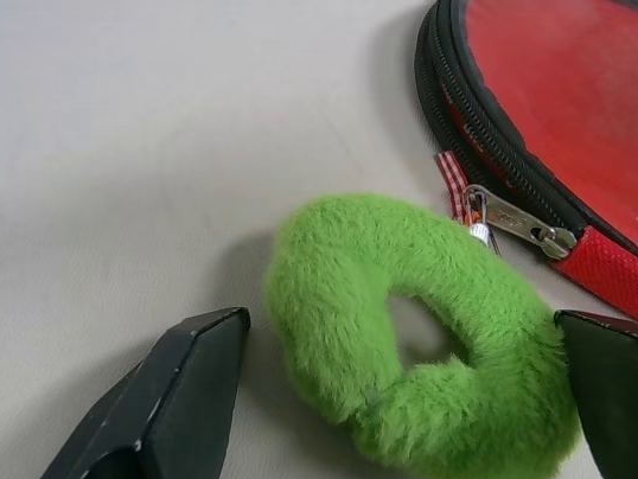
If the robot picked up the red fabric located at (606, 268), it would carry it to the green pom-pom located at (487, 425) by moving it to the left in the frame.
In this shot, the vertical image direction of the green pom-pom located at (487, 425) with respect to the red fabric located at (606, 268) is down.
